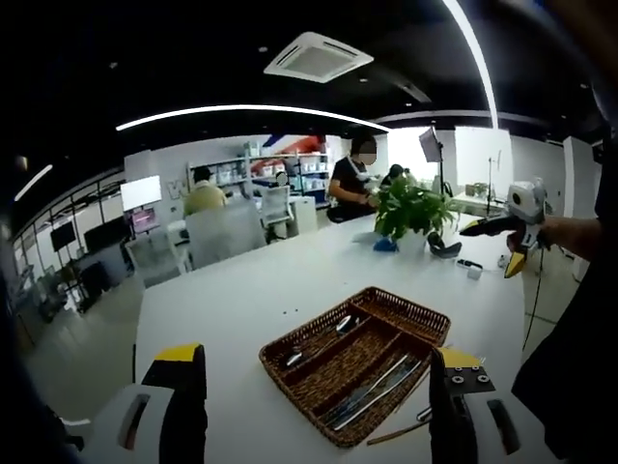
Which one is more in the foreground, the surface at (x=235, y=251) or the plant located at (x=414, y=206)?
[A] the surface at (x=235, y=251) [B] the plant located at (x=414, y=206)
B
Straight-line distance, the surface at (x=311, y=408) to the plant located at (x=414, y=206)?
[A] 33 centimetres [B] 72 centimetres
B
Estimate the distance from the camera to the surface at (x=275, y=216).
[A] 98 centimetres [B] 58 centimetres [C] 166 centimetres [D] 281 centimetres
D
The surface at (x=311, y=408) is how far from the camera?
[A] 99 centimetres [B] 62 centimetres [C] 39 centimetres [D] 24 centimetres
D
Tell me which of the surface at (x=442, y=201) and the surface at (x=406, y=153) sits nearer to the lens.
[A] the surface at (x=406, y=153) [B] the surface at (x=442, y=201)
B
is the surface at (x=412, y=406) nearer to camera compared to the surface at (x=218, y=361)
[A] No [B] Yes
B
